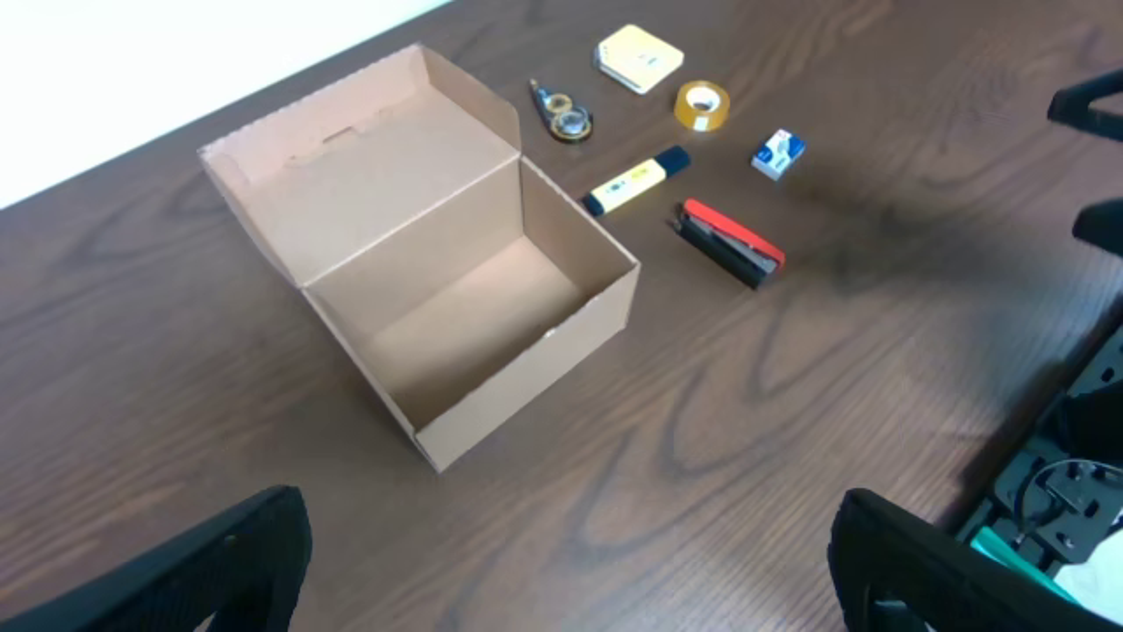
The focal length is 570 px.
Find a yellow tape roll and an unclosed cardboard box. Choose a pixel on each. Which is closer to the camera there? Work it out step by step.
Yellow tape roll: pixel (704, 97), depth ≈ 60.4 cm
Unclosed cardboard box: pixel (462, 274), depth ≈ 50.4 cm
Compare the depths: 50.4 < 60.4
Answer: unclosed cardboard box
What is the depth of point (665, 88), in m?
0.626
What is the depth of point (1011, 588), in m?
0.061
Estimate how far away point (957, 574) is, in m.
0.066
